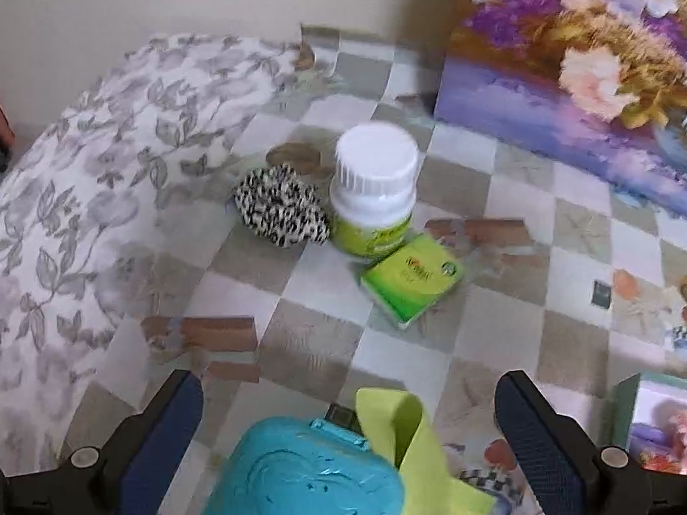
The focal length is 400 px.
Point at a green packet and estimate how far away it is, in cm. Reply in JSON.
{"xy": [413, 284], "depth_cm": 27.6}
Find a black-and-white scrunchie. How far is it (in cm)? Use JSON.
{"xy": [280, 206], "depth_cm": 29.9}
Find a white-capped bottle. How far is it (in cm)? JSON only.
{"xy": [374, 190], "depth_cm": 23.3}
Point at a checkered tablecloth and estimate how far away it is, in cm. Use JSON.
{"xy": [511, 288], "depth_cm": 30.0}
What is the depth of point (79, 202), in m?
0.347
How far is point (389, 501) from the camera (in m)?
0.155
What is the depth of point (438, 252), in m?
0.290
